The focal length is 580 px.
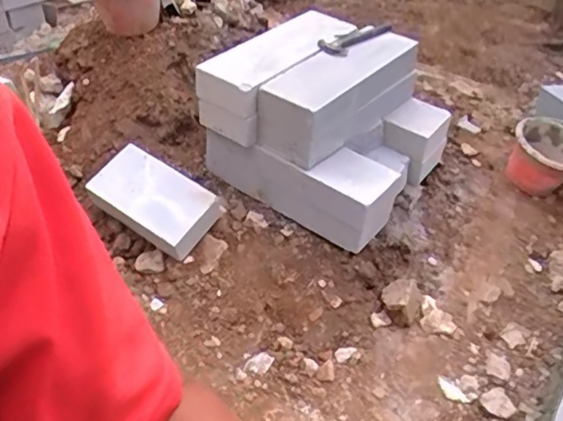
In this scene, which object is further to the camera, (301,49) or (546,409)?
(301,49)

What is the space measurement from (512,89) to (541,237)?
102.0cm

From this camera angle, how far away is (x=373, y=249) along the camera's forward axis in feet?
5.679

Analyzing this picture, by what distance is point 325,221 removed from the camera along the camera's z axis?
1685 mm

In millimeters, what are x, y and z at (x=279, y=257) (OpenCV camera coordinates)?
(-6, 141, 1739)

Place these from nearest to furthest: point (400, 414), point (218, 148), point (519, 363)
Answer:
point (400, 414) < point (519, 363) < point (218, 148)

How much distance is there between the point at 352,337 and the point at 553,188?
3.291 feet

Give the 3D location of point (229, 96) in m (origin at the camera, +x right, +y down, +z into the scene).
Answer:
(-0.144, -0.318, 1.624)

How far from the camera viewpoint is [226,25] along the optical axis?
193.6 cm

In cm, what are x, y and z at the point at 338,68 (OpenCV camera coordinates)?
(16.0, -39.9, 163.7)

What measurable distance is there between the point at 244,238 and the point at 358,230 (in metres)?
0.341

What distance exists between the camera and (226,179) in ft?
6.081

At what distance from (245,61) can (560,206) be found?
4.431 feet

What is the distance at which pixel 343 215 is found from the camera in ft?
5.331

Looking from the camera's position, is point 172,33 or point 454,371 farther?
point 172,33

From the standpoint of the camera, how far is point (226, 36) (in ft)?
6.366

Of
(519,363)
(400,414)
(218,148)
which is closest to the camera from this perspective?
(400,414)

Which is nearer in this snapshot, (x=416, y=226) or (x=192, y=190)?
(x=192, y=190)

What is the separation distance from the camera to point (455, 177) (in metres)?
2.075

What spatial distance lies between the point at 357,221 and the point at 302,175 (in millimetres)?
203

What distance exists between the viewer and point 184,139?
1.847 m

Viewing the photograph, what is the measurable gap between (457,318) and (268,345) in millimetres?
565

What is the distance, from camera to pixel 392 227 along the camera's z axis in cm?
182.1
